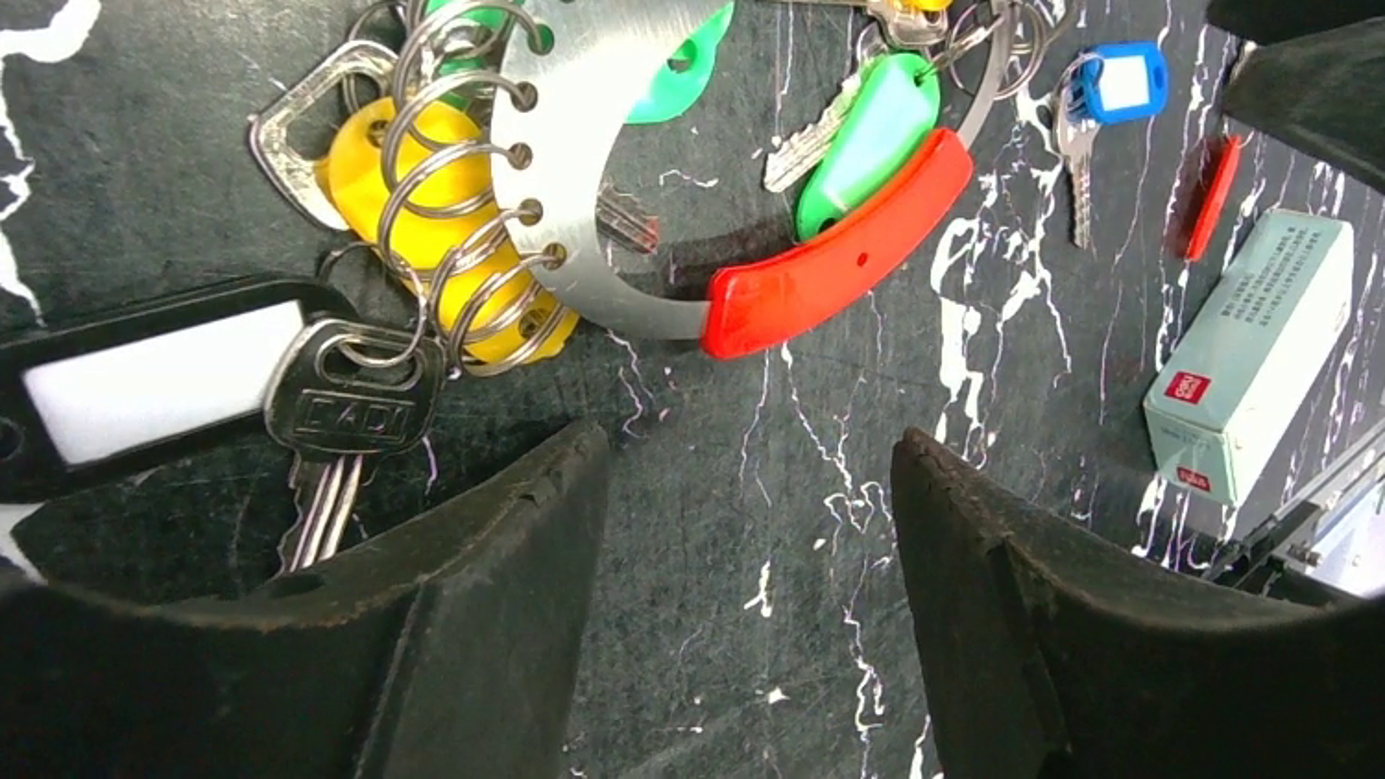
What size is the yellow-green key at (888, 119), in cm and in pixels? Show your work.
Real size ≈ 4.1 cm
Opposite edges: (833, 225), (921, 58)
Apparent size = √((921 - 833)² + (225 - 58)²) = 189 px
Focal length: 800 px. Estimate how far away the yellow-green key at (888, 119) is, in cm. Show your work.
Distance = focal length × real size / apparent size = 800 × 4.1 / 189 = 17.4 cm
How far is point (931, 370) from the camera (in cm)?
21.5
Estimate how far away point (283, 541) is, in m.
0.119
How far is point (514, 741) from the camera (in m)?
0.095
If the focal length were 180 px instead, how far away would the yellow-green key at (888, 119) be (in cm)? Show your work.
Distance = focal length × real size / apparent size = 180 × 4.1 / 189 = 3.9 cm
